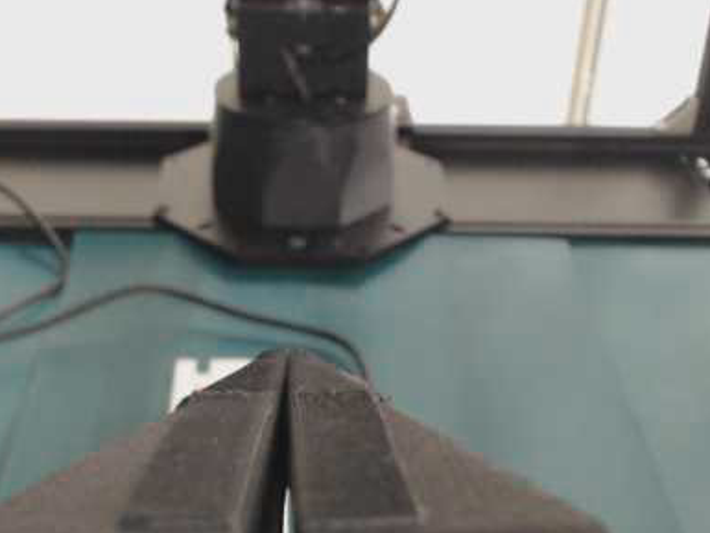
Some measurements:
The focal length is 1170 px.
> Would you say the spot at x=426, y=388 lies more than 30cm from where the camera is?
yes
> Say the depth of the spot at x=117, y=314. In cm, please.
69.3cm
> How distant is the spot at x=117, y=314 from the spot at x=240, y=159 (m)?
0.121m
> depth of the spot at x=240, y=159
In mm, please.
722mm
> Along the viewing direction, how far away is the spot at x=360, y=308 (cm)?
70.4cm
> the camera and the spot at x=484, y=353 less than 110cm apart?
yes
